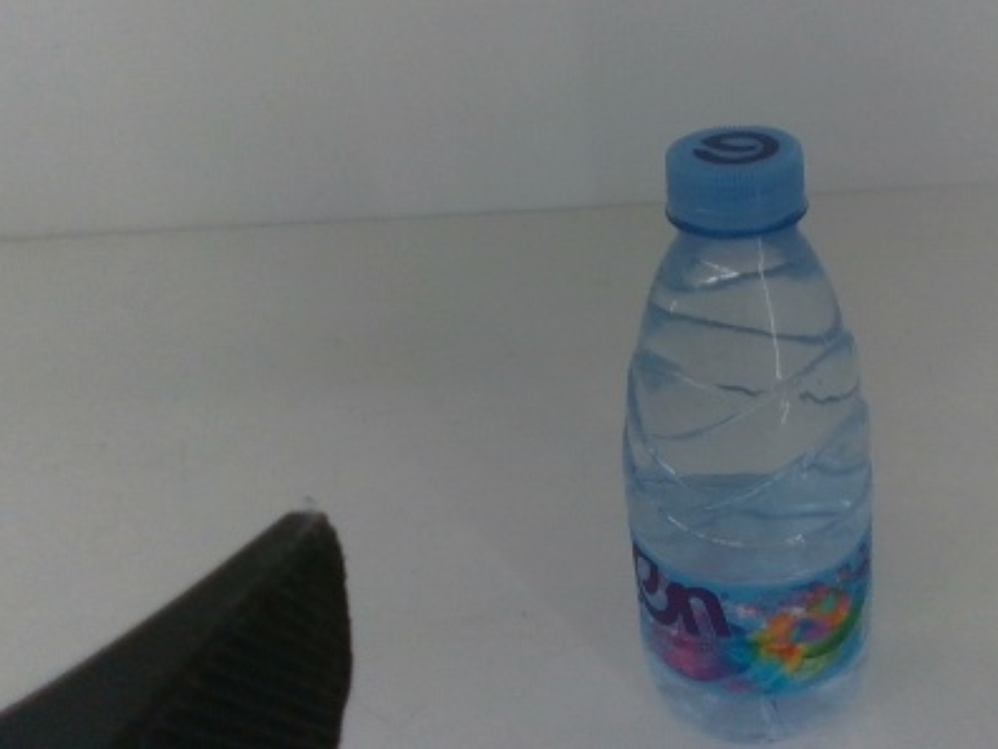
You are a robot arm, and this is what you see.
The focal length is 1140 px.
**Question:** If the blue cap located at (737, 167) gets towed away from the middle of the image, which side goes last, right or left?
**Answer:** Left

**Question:** If the camera swivels sideways, in which direction, left or right, does the blue cap located at (737, 167) get centred before it is lost?
**Answer:** Right

